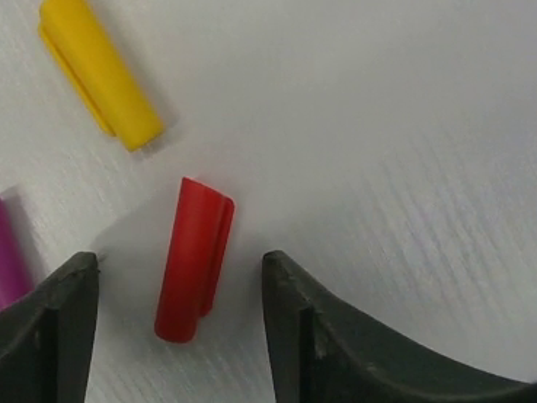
What would you say the width of the red cap at <194, 259> is in mm?

14

Need to know how long the red cap at <194, 259> is before moving on. Report lengths in mm.

42

Kindly provide the distance between the yellow cap at <99, 63> and the red cap at <194, 259>. Report lengths in mm.

53

what is distance of the red cap at <194, 259> to the camera
Report lengths in mm.

144

